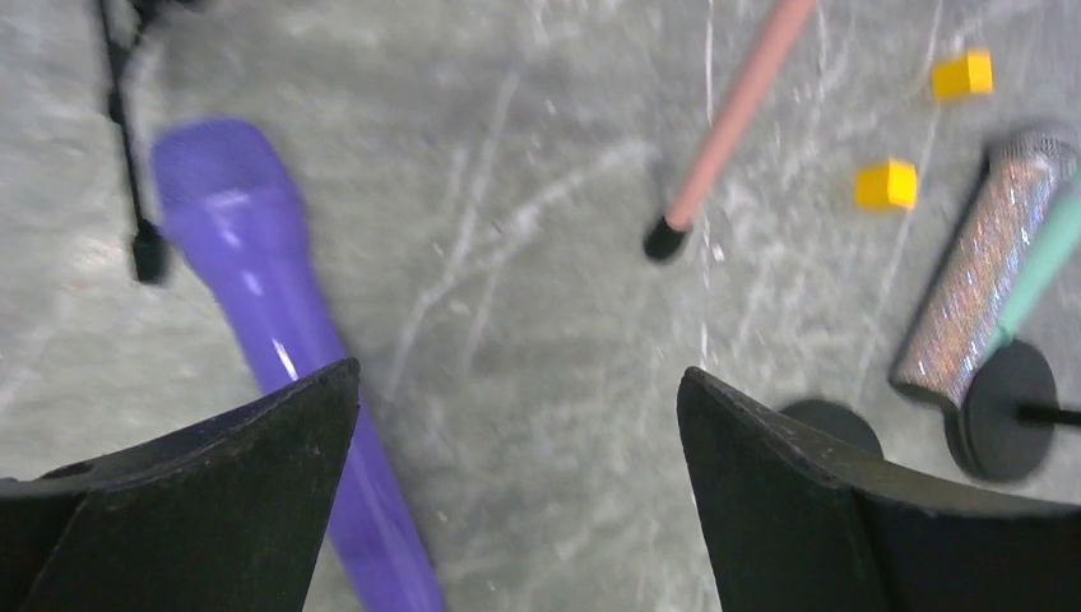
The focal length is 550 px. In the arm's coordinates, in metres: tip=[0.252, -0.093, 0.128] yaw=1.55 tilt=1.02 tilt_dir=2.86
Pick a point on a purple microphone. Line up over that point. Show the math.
Purple microphone: at (231, 198)
Where the gripper would land: (426, 363)
Error right in the picture ≈ -0.079 m
Error up in the picture ≈ 0.057 m
Picture right, in the arm's axes = (cos(yaw), sin(yaw)) = (cos(1.55), sin(1.55)) = (0.021, 1.000)
Picture up, in the arm's axes = (-sin(yaw), cos(yaw)) = (-1.000, 0.021)
Move = error right × picture right + error up × picture up = -0.079 × (0.021, 1.000) + 0.057 × (-1.000, 0.021) = (-0.059, -0.078) m
New position = tip + move = (0.252, -0.093) + (-0.059, -0.078) = (0.193, -0.171) m
Distance to move = √((-0.059)² + (-0.078)²) = 0.098 m
Lined up before moving (within 0.02 m)? 0.098 ≥ 0.02, so no
